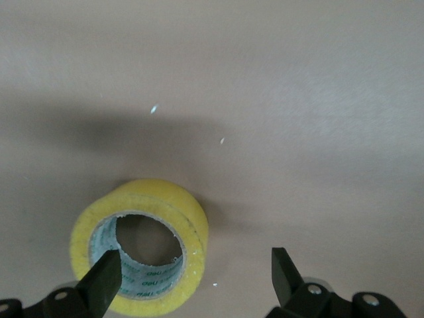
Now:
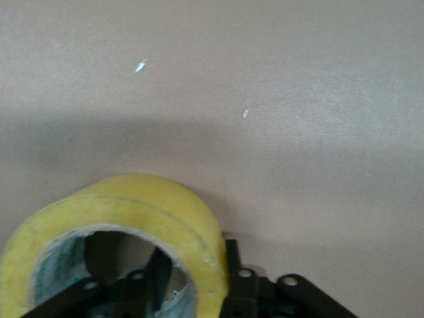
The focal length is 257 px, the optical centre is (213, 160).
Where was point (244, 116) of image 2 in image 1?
[221, 142]
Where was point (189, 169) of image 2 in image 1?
[185, 176]
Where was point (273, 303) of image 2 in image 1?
on the gripper
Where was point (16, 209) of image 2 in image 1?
[71, 200]
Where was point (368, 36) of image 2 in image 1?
[304, 91]
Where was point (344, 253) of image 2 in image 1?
[290, 235]
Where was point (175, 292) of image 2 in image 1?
[175, 258]
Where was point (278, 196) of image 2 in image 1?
[244, 196]
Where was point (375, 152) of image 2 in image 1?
[310, 167]
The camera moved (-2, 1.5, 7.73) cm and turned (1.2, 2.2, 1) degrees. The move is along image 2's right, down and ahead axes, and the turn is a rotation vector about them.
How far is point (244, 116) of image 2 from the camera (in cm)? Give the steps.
In image 1: (221, 142)
Lens distortion: small
Corrected for the turn = (221, 142) rotated by (-1.2, -2.2, -1) degrees = (211, 147)
Parallax in x = 211 − 244 = -33 px
Pixels from centre = 211 − 213 = -2 px
Depth = (focal length × move right − pixels from centre × move ahead) / parallax = (257 × (-2) − (-2) × 7.73) / (-33) = (-514 − (-15.46)) / (-33) = -498.54 / (-33) = 15.1 cm
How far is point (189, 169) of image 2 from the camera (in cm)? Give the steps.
In image 1: (185, 176)
Lens distortion: small
Corrected for the turn = (185, 176) rotated by (-1.2, -2.2, -1) degrees = (175, 182)
Parallax in x = 175 − 189 = -14 px
Pixels from centre = 175 − 213 = -38 px
Depth = (focal length × move right − pixels from centre × move ahead) / parallax = (257 × (-2) − (-38) × 7.73) / (-14) = (-514 − (-293.74)) / (-14) = -220.26 / (-14) = 15.7 cm
